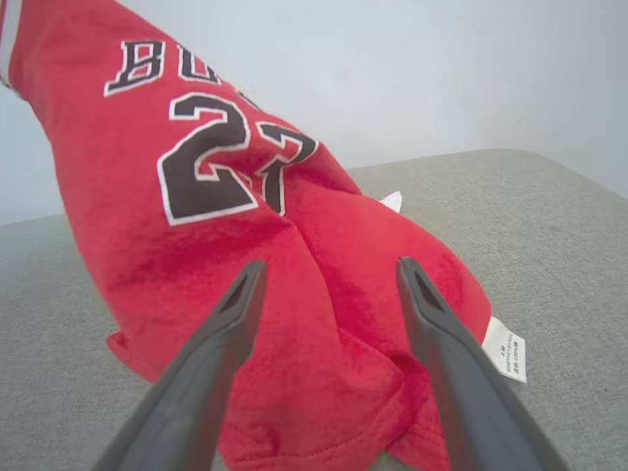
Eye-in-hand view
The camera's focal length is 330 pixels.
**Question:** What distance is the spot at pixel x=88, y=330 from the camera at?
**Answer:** around 242 mm

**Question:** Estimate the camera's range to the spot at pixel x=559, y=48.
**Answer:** around 527 mm

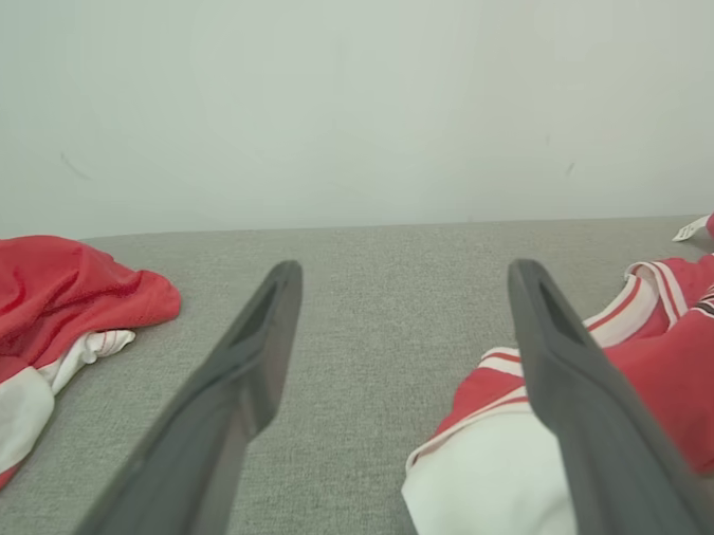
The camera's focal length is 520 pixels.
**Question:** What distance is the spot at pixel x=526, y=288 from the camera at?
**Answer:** around 97 mm

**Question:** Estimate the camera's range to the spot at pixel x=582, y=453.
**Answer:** around 72 mm

